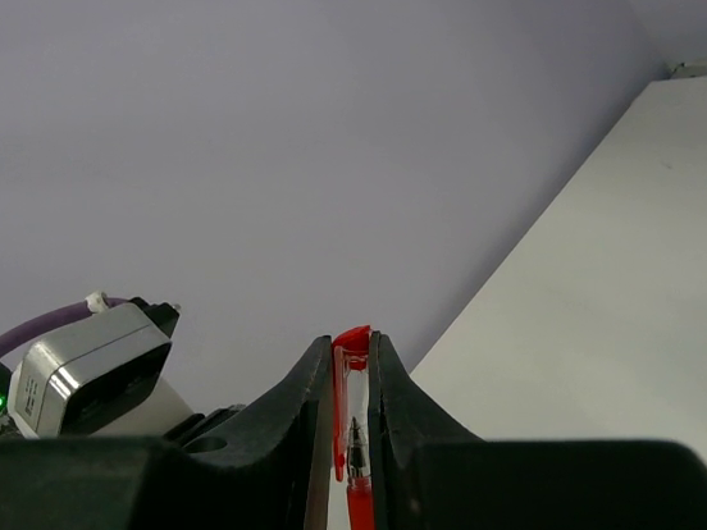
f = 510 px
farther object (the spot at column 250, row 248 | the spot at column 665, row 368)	spot at column 250, row 248
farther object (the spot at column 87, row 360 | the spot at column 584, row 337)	spot at column 584, row 337
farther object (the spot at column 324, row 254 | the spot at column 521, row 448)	spot at column 324, row 254
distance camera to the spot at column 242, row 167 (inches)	22.2
